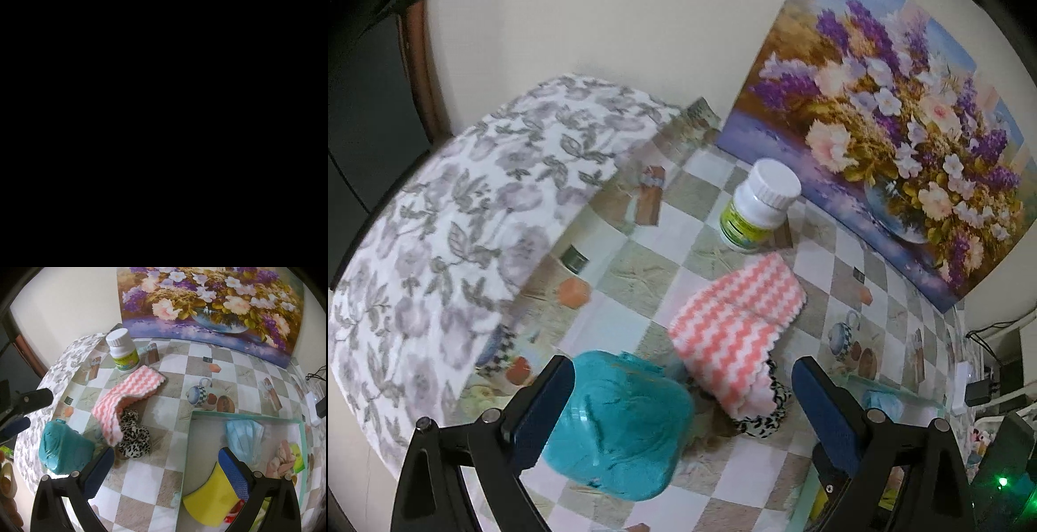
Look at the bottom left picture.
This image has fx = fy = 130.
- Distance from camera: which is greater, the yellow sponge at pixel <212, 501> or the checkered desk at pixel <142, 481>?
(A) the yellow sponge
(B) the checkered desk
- (B) the checkered desk
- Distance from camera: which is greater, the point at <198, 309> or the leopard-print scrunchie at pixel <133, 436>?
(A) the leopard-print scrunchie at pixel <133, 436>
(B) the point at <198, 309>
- (B) the point at <198, 309>
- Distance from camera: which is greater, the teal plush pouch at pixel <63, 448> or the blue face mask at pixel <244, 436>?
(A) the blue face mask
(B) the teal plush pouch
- (A) the blue face mask
